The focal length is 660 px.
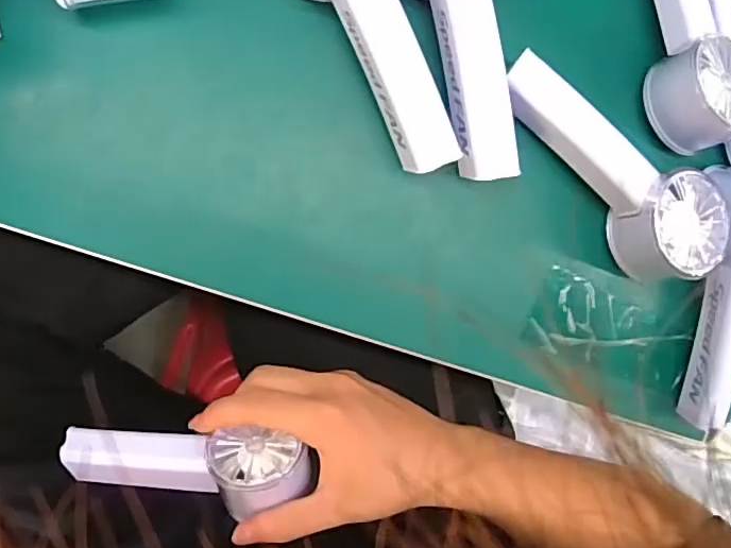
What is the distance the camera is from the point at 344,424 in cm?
33.1

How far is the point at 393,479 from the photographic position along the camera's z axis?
13.18 inches

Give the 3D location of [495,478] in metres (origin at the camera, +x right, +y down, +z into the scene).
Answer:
(0.080, 0.116, 0.366)

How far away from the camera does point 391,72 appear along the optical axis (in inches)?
11.85

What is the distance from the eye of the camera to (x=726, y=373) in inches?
14.04

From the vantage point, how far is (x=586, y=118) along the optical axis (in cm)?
32.1

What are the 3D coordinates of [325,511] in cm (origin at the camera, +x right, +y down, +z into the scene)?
(-1.6, 12.3, 32.8)

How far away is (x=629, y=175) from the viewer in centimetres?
32.3

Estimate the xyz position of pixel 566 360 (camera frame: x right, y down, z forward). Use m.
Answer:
(0.121, 0.049, 0.372)

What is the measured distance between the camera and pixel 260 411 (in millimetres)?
335

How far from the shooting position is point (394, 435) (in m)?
0.344

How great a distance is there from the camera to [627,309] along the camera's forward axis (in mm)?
376
